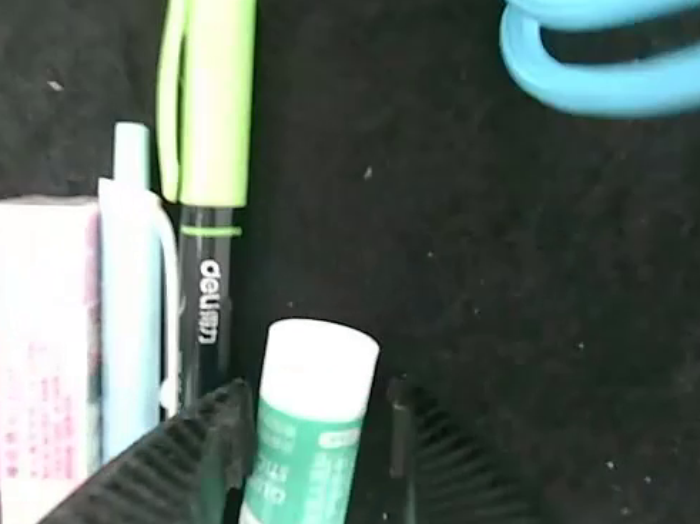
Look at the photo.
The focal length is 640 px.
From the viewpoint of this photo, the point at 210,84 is 11.2 centimeters away.
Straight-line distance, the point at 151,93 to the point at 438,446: 8.2 centimeters.
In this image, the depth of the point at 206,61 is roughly 11.1 centimeters.
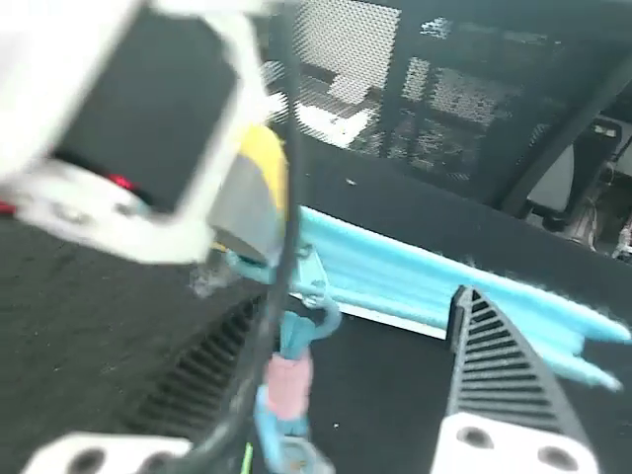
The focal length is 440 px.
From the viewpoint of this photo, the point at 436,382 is 28.6 centimeters away.
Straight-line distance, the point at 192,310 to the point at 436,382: 17.1 centimeters.
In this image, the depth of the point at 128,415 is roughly 8.1 centimeters.
